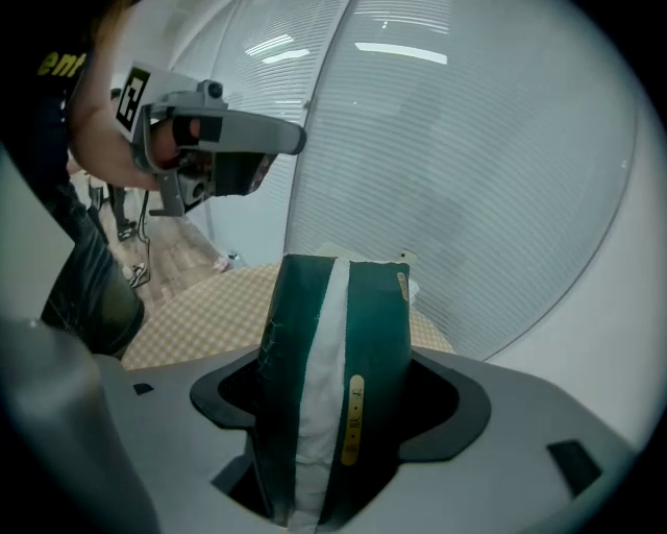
Depth of the point at (x=273, y=240) from the viewer (metres)? Reply in plain English.
Answer: From the viewpoint of this photo, the point at (x=273, y=240) is 0.801 m away.
In terms of distance from the camera, does the point at (x=269, y=187) exceed the point at (x=268, y=378)?
Answer: Yes
which of the point at (x=405, y=194) and the point at (x=379, y=286) does the camera see from farther away
Reply in plain English.
Answer: In terms of distance to the camera, between the point at (x=405, y=194) and the point at (x=379, y=286) the larger belongs to the point at (x=405, y=194).
